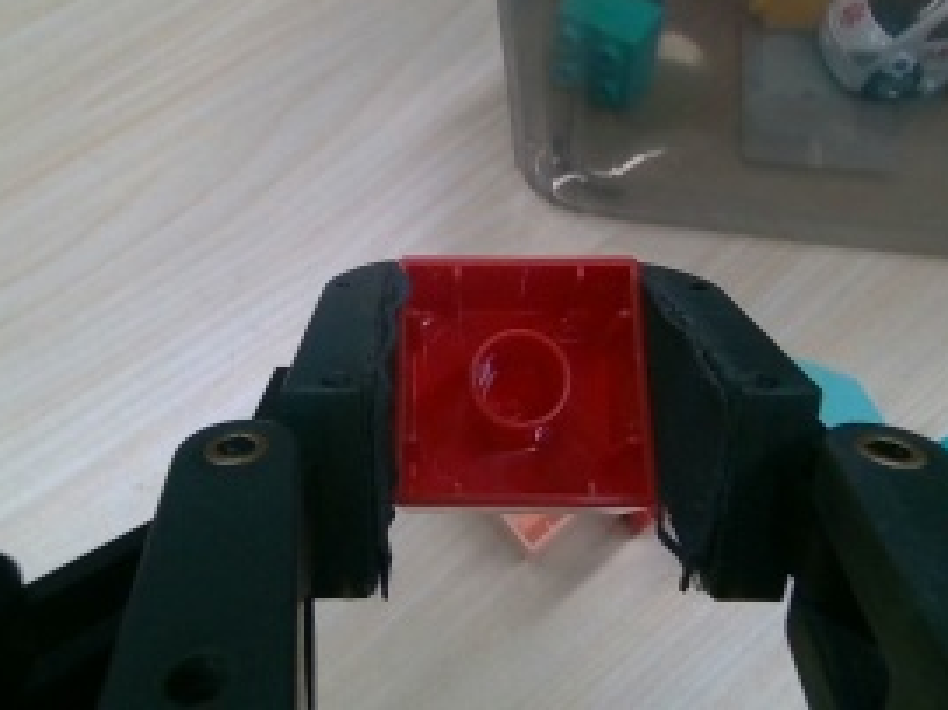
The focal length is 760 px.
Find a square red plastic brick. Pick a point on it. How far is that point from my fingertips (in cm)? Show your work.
Where the fingertips would meet: at (515, 341), depth: about 11.4 cm
Square red plastic brick: at (519, 382), depth: about 10.6 cm
Ahead = object depth - fingertip depth = 10.6 - 11.4 = -0.8 cm
Right of the fingertips: about 0.0 cm
Down from the fingertips: about 0.5 cm
Distance = sqrt(ahead^2 + right^2 + down^2) = sqrt((-0.8)^2 + 0.0^2 + 0.5^2) = 0.9 cm
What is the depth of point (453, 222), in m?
0.26
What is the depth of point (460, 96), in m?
0.28
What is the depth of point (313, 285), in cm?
25.1
